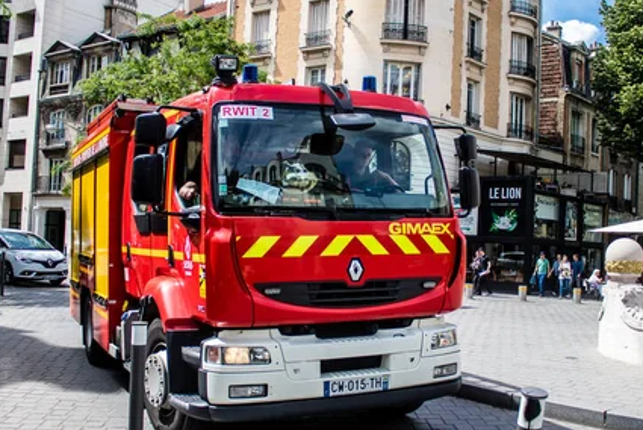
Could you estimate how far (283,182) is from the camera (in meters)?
5.25

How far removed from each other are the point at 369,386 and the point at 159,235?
2.24m

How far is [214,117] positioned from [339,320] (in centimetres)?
176

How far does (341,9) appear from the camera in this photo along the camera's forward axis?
96.3ft

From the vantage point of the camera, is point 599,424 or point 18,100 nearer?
point 599,424

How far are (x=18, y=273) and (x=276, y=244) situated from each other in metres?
18.6

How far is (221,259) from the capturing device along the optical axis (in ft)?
16.2

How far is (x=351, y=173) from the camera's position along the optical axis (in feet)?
18.0

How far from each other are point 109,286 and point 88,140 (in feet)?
7.36

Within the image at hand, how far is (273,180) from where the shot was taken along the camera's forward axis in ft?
17.2

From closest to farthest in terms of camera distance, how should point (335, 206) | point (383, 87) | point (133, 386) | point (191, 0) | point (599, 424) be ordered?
point (133, 386), point (335, 206), point (599, 424), point (383, 87), point (191, 0)

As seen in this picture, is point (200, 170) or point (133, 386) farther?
point (200, 170)

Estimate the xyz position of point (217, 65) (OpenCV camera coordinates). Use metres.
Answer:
(-0.81, -1.15, 5.58)

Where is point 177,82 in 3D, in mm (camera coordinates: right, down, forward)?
(-4811, -4436, 24167)

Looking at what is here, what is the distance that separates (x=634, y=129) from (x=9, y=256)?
75.9ft

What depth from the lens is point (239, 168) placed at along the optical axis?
17.1ft

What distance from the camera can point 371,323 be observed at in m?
5.37

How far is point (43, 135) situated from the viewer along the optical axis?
42.2 metres

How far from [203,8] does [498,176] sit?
21143 millimetres

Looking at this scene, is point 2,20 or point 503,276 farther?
point 2,20

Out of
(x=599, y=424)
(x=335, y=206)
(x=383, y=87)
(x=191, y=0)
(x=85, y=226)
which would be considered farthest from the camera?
(x=191, y=0)

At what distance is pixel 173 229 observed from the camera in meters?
5.75

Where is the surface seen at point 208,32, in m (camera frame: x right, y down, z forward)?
(-3.99, -6.43, 25.41)
